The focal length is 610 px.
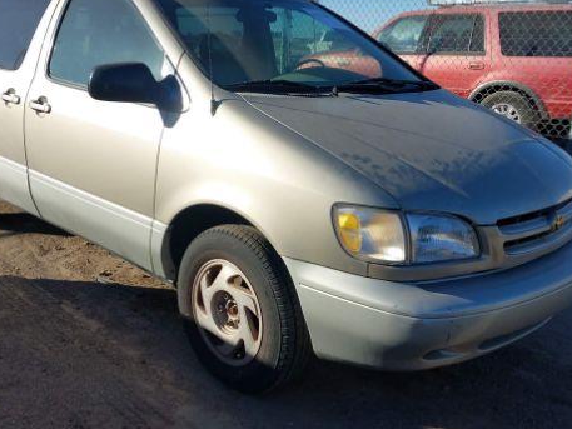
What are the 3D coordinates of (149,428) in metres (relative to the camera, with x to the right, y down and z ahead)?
(-0.55, 0.86, 2.49)

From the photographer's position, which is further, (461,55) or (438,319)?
(461,55)

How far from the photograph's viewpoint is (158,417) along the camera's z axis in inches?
101

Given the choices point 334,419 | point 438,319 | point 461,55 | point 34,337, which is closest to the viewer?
point 438,319

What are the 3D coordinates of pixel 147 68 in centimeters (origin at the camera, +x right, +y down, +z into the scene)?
(-62, -66, 270)

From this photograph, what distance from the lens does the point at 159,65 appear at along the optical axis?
114 inches

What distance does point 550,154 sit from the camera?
9.91 feet

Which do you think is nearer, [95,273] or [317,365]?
[317,365]

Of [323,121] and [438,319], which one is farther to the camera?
[323,121]

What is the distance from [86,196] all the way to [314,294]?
60.5 inches

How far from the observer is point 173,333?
10.7ft

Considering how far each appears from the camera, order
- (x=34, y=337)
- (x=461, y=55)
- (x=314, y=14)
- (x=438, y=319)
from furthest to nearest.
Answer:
(x=461, y=55) > (x=314, y=14) > (x=34, y=337) > (x=438, y=319)

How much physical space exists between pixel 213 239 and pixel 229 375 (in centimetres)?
62

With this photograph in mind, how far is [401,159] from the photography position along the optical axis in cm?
244

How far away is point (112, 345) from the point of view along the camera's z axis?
121 inches

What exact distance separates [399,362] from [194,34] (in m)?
1.81

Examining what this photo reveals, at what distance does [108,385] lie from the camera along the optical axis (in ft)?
9.01

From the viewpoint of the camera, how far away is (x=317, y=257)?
89.7 inches

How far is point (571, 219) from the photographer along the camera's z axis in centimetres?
283

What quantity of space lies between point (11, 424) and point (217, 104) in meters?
1.56

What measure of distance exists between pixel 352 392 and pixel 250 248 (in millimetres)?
900

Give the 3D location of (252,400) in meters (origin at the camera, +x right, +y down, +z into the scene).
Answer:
(-0.15, 0.81, 2.71)

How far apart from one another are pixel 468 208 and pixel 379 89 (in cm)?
121
